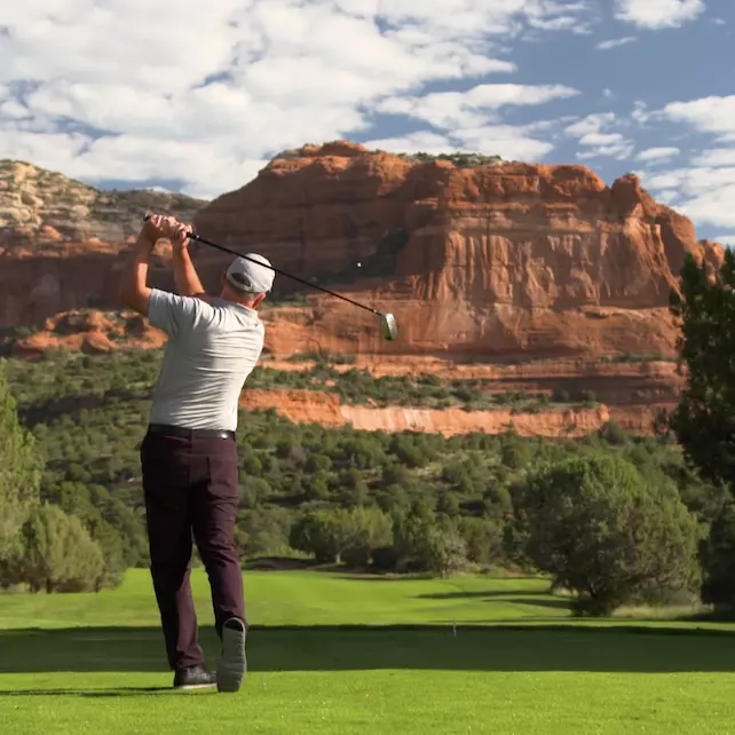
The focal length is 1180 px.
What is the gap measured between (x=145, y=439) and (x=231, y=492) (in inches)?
22.0

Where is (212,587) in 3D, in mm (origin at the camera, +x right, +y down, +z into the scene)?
(-836, 1187, 6332)

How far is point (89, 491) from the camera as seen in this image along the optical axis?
2594 inches

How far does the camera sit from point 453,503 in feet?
233

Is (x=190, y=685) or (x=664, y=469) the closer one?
(x=190, y=685)

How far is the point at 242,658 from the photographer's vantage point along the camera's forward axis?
6250 millimetres

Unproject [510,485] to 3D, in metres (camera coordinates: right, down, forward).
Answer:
(9.13, 7.59, 75.31)

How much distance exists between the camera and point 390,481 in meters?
78.6

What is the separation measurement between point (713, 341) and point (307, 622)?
14688mm

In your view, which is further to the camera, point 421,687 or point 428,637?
point 428,637

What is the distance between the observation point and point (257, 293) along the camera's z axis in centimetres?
674

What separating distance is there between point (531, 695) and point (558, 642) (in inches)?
350

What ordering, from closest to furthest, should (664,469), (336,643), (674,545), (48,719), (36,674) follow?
(48,719) < (36,674) < (336,643) < (674,545) < (664,469)

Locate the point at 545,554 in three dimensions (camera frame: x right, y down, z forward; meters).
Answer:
(5.53, 5.82, 36.53)

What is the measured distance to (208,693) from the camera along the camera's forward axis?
637 centimetres

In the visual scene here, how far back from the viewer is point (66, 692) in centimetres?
680

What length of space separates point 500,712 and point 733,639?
13.0m

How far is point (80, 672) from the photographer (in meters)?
8.88

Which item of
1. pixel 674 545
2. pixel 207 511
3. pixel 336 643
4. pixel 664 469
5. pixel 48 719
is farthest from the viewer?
pixel 664 469

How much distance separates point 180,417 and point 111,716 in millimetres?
1641

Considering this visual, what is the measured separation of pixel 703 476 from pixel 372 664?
591 inches

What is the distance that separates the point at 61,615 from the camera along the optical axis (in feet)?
111

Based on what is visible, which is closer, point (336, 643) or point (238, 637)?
point (238, 637)
